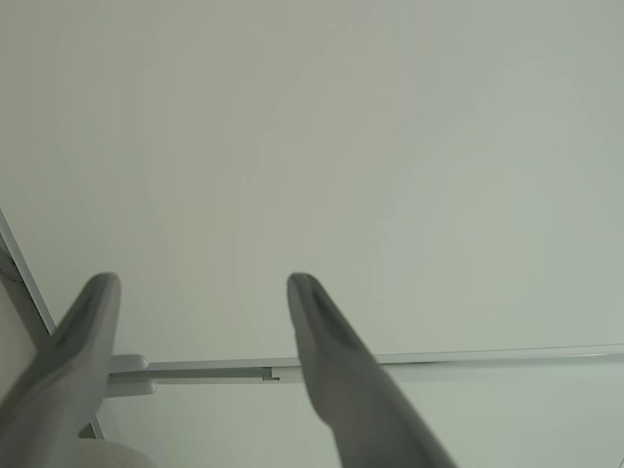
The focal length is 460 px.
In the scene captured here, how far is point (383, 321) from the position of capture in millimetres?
849

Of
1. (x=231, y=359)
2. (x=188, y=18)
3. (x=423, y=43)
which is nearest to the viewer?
(x=188, y=18)

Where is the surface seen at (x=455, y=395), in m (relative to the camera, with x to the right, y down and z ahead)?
(0.274, 0.314, 0.933)

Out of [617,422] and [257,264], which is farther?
[617,422]

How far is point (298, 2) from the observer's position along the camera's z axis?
0.56m

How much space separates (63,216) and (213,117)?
11.82 inches

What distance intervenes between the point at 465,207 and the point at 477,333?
10.52 inches

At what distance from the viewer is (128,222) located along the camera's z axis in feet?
2.28

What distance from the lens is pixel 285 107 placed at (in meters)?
0.63

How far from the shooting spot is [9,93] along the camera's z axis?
569mm

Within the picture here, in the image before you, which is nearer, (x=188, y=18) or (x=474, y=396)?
(x=188, y=18)

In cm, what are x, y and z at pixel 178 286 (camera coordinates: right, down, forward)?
(-23.2, 9.2, 77.5)

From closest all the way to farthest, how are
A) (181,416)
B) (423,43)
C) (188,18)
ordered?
(188,18), (423,43), (181,416)

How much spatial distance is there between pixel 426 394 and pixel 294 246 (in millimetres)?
422

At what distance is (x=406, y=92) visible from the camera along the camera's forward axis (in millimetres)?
635

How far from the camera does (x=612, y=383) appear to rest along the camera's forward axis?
36.75 inches

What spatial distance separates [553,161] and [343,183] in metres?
0.28

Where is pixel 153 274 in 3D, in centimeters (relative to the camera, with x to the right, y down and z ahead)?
(-27.2, 6.9, 75.6)

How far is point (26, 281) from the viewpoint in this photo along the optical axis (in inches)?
29.06

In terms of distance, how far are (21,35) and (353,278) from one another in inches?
24.09

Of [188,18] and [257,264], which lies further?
[257,264]

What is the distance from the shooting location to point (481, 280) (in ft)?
2.66

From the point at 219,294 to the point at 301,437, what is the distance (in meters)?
0.44
